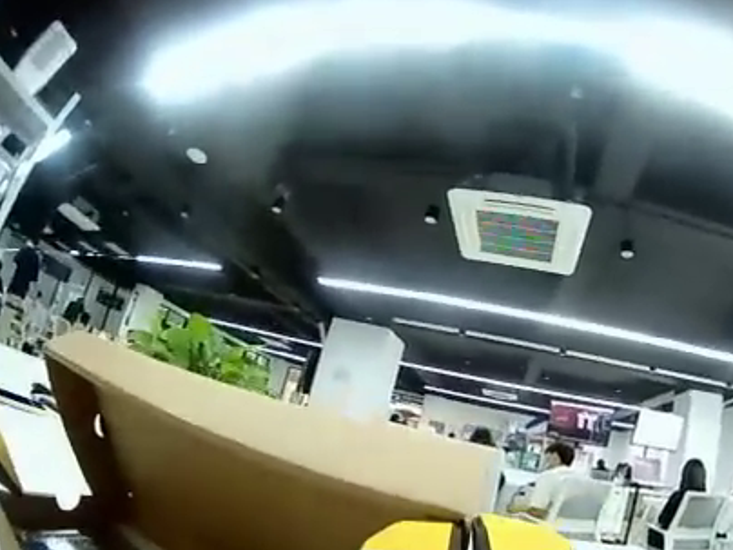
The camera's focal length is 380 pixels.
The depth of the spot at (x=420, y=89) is 81.9 inches.
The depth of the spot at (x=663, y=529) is 63.4 inches.
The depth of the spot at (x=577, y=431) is 110.2 inches.
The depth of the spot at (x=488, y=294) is 151.6 inches.
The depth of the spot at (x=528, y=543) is 2.7 inches.
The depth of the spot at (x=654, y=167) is 72.7 inches.
